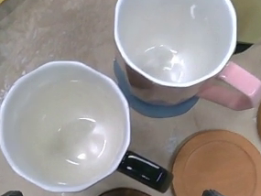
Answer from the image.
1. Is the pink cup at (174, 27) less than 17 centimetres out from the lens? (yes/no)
no
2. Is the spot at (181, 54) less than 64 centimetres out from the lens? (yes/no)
yes
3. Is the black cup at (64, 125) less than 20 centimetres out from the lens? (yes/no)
no
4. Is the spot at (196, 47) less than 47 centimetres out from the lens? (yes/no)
yes
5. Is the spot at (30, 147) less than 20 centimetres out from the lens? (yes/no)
no
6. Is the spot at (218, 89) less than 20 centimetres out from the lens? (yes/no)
no
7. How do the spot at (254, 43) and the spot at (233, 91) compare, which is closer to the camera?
the spot at (233, 91)
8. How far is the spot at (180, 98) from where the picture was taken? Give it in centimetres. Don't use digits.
twenty-eight centimetres
